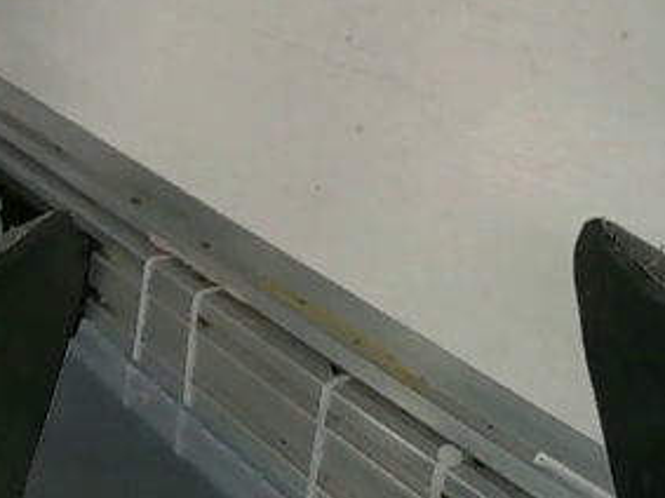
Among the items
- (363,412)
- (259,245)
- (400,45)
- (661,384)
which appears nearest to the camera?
(661,384)

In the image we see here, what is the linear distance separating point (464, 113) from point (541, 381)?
10.0 centimetres

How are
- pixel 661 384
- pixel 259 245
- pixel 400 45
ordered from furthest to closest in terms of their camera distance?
pixel 259 245
pixel 400 45
pixel 661 384

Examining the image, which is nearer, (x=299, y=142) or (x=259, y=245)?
(x=299, y=142)

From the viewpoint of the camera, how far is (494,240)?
0.337 meters

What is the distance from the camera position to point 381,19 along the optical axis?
36.4 centimetres

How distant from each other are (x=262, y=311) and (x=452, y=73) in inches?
6.60

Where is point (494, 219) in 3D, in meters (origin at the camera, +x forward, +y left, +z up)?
(0.336, -0.059, 0.011)

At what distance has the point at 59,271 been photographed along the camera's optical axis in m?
0.143

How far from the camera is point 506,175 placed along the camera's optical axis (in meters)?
0.330

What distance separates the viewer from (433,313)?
364mm

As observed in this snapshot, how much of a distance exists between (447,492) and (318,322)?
0.095 m

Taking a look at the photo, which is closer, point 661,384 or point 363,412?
point 661,384

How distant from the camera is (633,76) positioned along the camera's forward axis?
0.287 m

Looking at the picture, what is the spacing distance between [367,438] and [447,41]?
0.572 ft

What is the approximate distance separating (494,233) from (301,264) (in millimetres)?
114

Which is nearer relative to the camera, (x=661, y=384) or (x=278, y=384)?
(x=661, y=384)

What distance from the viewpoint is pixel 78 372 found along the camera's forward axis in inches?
23.21

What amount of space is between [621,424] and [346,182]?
0.886 feet

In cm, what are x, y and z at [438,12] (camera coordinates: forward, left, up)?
(34.3, -4.0, 9.0)

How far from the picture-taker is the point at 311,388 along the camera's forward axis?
0.430 m

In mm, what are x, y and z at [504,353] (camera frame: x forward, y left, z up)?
(341, -63, -38)

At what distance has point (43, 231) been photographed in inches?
5.39
